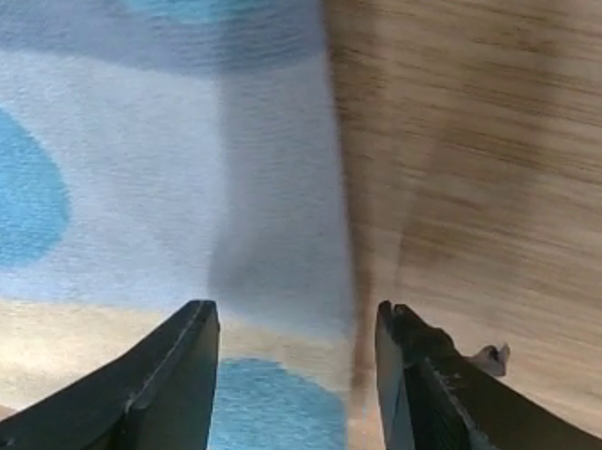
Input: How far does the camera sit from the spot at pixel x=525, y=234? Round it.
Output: 6 in
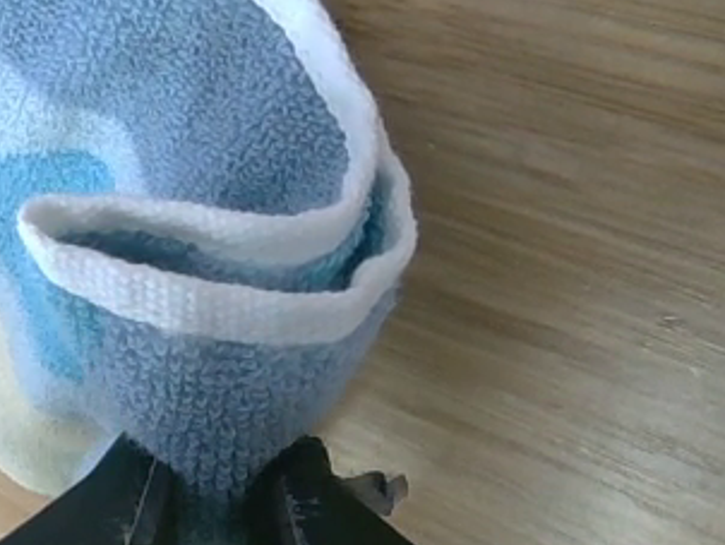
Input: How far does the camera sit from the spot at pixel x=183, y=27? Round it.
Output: 5 in
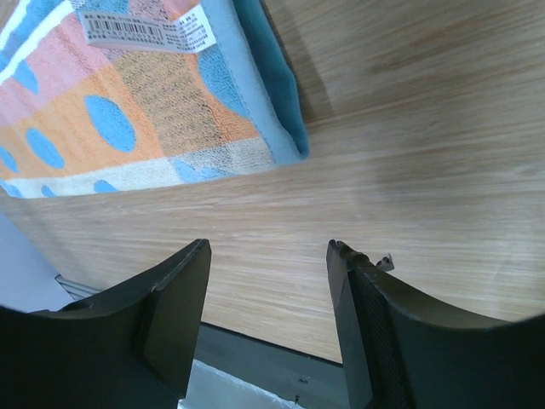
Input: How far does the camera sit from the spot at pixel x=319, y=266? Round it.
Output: 8 in
